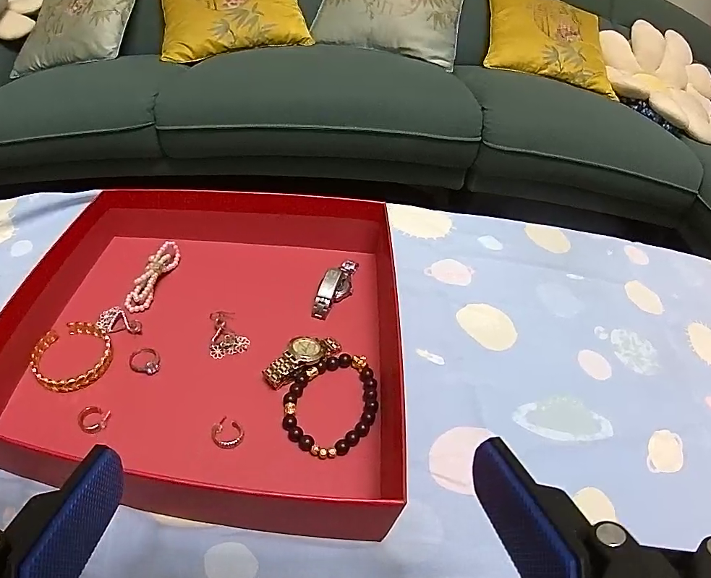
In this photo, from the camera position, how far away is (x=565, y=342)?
12.35 inches

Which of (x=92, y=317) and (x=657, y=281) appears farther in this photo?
(x=657, y=281)

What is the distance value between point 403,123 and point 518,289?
0.620m

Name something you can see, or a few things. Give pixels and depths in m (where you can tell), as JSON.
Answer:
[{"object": "shallow red tray", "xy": [34, 288], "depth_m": 0.242}, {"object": "silver pendant", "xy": [226, 338], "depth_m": 0.281}, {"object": "pink pearl strand", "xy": [153, 277]}, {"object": "gold watch", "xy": [301, 358], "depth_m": 0.259}, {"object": "gold bangle", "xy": [74, 357]}, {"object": "silver watch", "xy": [334, 288], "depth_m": 0.311}]

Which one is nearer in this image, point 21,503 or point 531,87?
point 21,503

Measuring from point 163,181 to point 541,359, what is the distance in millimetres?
1040

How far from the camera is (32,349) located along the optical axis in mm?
240

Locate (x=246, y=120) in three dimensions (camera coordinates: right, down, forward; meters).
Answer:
(-0.215, -0.349, 0.850)

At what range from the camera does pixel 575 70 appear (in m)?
1.077

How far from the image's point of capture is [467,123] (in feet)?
2.914

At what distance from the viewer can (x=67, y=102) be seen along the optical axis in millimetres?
823

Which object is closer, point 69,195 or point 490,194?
point 69,195

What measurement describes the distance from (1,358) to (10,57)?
145.6cm

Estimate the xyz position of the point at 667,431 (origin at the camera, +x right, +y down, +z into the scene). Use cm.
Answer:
(23.1, 9.6, 25.4)

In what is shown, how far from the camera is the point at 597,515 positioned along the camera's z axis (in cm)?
20.5

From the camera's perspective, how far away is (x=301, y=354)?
261mm

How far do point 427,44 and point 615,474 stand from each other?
1.179m

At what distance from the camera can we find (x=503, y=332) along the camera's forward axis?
31.5 cm
